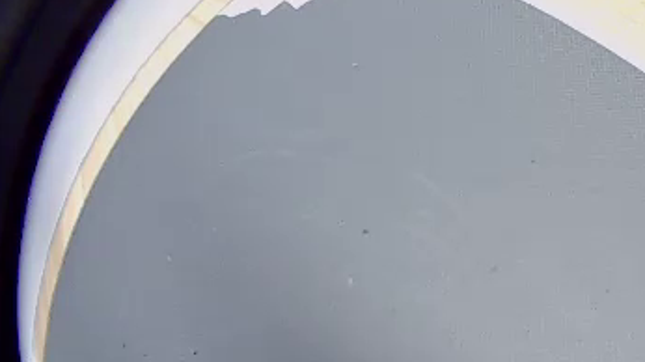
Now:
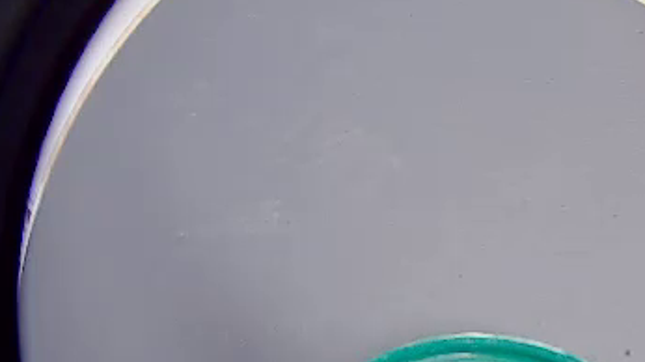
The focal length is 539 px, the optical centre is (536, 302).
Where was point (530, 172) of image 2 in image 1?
out of view
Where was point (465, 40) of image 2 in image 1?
out of view
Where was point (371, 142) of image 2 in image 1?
out of view
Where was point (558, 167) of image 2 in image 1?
out of view
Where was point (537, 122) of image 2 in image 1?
out of view
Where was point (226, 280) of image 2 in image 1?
out of view
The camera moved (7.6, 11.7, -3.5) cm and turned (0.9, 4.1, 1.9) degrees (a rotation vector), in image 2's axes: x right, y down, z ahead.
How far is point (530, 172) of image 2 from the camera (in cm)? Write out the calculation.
In image 1: out of view, so can't triangulate
Depth by eye ≈ 11.4 cm
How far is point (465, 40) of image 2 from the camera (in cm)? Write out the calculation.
In image 1: out of view, so can't triangulate
Depth by eye ≈ 12.2 cm
